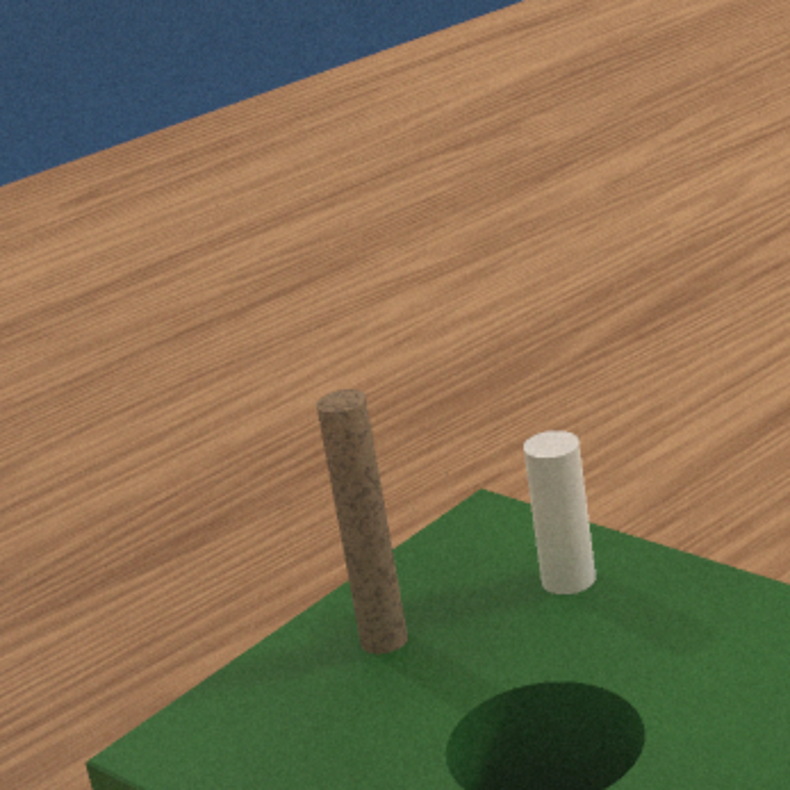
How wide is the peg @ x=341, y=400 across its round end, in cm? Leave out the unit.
0.8

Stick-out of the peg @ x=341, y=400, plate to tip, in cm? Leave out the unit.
4.6

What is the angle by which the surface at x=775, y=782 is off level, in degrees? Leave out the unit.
0

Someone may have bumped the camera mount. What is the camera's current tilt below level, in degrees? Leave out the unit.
26

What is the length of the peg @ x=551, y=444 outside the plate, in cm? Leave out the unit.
2.7

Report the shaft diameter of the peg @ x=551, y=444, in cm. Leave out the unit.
0.9

